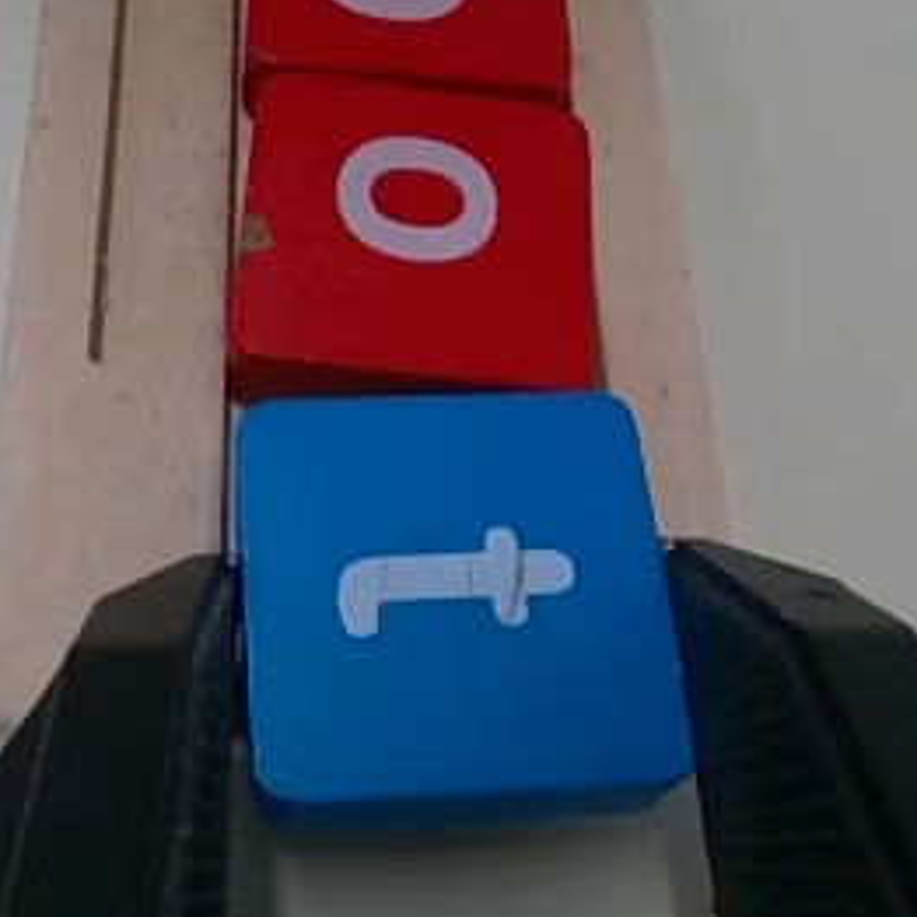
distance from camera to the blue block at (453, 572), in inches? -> 3.8 in
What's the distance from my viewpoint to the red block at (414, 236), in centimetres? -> 12.2 cm
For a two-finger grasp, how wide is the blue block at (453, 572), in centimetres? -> 3.0 cm
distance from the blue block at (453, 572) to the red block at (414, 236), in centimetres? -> 3.8 cm
